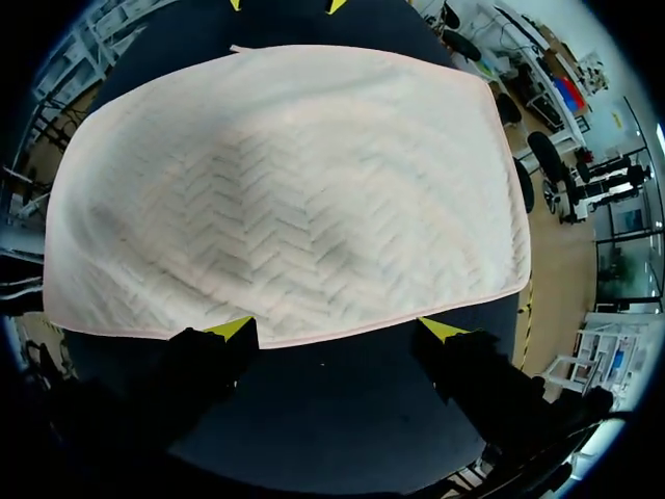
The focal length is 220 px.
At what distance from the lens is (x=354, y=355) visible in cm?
17.3

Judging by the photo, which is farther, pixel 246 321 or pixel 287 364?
pixel 287 364

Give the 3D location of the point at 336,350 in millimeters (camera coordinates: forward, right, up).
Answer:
(171, -1, -87)

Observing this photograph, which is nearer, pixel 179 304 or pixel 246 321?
pixel 246 321

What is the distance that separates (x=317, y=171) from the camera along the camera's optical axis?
0.18 metres

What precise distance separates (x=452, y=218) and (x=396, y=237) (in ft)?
0.23

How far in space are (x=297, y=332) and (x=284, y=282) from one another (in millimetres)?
41

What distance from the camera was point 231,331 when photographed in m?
0.08

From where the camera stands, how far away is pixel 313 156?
185 millimetres

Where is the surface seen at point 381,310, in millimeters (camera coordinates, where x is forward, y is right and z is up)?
(175, 37, -52)

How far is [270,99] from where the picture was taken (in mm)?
184

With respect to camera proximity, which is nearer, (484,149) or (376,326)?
(376,326)

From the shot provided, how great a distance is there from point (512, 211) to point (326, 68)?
11.79 inches

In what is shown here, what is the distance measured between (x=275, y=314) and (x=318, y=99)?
0.697 ft

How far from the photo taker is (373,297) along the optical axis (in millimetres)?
176

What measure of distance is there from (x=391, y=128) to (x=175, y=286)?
0.26 m

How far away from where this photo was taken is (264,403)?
0.15 metres

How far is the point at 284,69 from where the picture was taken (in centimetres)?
19.0

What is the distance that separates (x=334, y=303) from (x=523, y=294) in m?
0.27

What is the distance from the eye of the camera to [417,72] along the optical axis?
8.44 inches

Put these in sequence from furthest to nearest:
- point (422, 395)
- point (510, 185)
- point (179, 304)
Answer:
point (510, 185), point (422, 395), point (179, 304)

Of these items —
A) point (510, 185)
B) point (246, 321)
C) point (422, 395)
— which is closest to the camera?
point (246, 321)

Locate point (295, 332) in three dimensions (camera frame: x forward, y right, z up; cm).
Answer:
(15.9, -3.3, -6.6)
